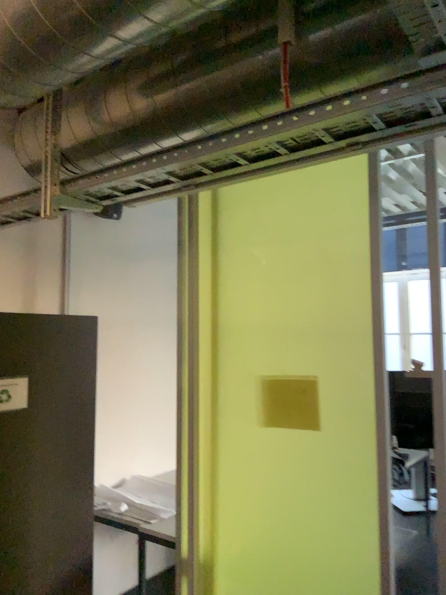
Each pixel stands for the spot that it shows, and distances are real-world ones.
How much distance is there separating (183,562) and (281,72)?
221 cm

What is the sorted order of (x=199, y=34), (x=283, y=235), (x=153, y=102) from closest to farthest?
(x=199, y=34) → (x=153, y=102) → (x=283, y=235)

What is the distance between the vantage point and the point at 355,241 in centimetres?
202

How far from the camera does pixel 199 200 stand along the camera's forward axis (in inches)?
97.9

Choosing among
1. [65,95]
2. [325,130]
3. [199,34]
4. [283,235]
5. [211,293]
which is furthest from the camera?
[211,293]

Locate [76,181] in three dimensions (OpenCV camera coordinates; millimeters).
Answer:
(-586, -442, 1988)

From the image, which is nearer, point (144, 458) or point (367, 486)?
point (367, 486)

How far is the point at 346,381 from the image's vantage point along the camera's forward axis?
6.54 feet

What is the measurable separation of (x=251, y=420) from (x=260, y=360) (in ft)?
0.92

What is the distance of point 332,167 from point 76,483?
1970 millimetres

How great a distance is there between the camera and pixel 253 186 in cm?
232

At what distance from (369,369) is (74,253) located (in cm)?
217

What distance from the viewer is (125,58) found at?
6.25ft

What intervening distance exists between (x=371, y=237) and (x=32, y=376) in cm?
166

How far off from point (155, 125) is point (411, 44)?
112 centimetres

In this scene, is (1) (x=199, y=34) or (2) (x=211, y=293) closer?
(1) (x=199, y=34)

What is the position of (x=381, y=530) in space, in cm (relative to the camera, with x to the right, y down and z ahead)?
(61, 92, 189)

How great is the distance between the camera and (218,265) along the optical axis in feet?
7.95

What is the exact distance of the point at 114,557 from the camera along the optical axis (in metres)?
3.49

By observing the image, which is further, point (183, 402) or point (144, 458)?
point (144, 458)

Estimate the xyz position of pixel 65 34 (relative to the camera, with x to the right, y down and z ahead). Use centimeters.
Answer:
(-41, -67, 129)

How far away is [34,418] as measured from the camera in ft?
7.61

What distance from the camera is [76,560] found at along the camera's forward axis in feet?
8.13
